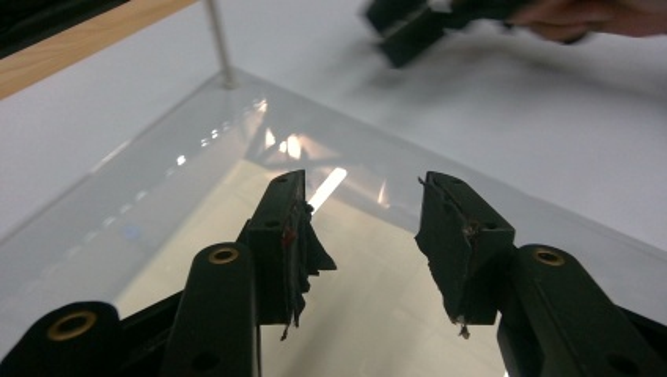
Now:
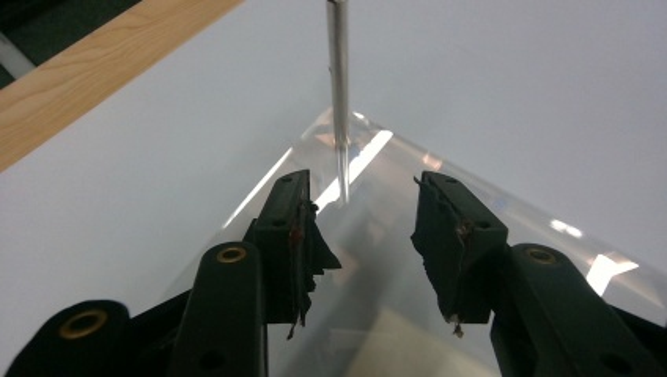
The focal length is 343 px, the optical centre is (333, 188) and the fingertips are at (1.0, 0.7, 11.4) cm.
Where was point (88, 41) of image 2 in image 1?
[56, 39]
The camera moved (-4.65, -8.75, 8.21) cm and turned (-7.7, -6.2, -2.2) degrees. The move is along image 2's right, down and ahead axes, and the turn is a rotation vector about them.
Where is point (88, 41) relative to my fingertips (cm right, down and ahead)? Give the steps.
Same point in image 1: (56, 39)
Lens distortion: small
Without the rotation = (56, 39) rotated by (7.7, 6.2, 2.2) degrees = (103, -15)
Shift in y = -15 - 41 = -56 px
Pixels from centre = -15 - 188 = -203 px
Depth = (focal length × move down - pixels from centre × move ahead) / shift = (343 × (-8.75) - (-203) × 8.21) / (-56) = (-3001.25 - (-1666.63)) / (-56) = -1334.62 / (-56) = 23.8 cm
Right of the camera ≈ -17.2 cm
Down from the camera ≈ -10.4 cm
From the fingertips = (right, down, depth) - fingertips = (-17.2, -10.4, 23.8) - (1.0, 0.7, 11.4) = (-18.2, -11.1, 12.4) cm
Between the fingers? no
